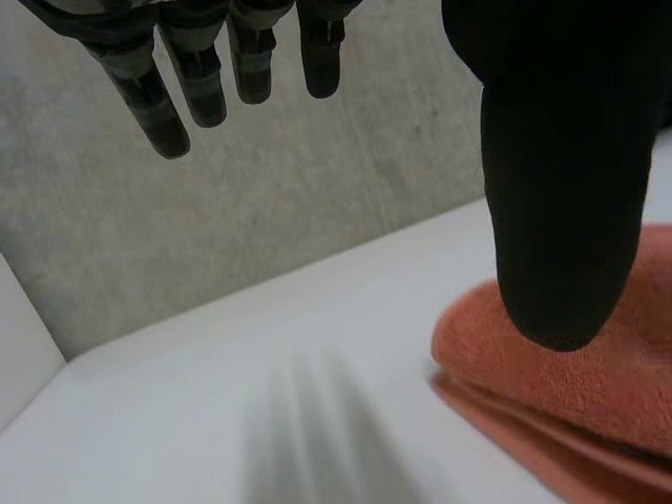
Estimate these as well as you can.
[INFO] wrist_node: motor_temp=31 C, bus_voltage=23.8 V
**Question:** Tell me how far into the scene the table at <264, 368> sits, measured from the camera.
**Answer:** 41.1 centimeters.

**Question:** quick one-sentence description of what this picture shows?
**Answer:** Black robotic fingers hang over a white surface with a folded reddish-orange cloth on the right and a grey concrete-like wall behind.

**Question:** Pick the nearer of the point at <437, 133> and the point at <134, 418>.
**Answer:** The point at <134, 418>.

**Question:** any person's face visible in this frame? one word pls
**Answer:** No

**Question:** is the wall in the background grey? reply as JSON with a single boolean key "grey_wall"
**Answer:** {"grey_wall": true}

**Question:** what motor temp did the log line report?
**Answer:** The log line reports a motor temperature of 31 C.

